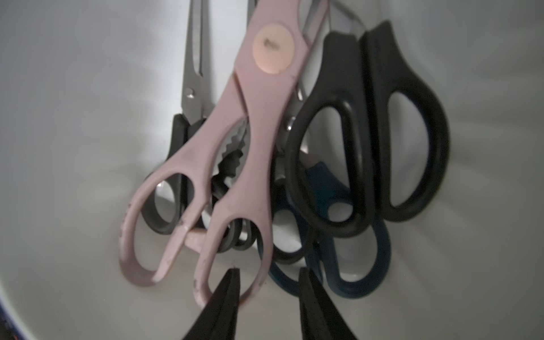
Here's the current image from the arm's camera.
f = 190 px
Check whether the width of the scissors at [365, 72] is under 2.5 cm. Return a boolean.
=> false
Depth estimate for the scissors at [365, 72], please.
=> 6.7 cm or so.
